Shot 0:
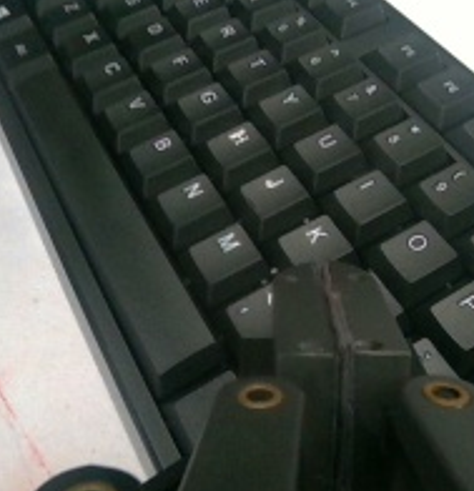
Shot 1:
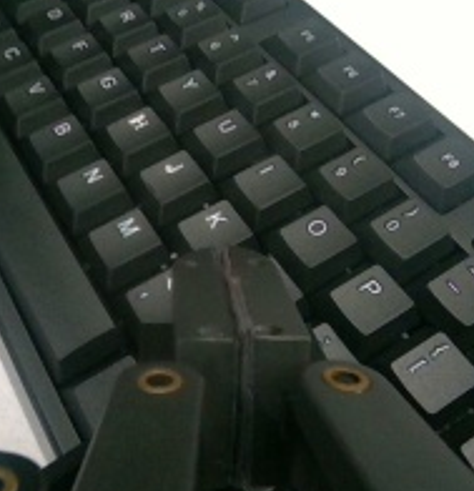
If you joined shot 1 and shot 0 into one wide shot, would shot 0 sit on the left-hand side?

yes

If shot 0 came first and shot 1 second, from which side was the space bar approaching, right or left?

right

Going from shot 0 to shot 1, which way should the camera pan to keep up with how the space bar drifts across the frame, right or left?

left

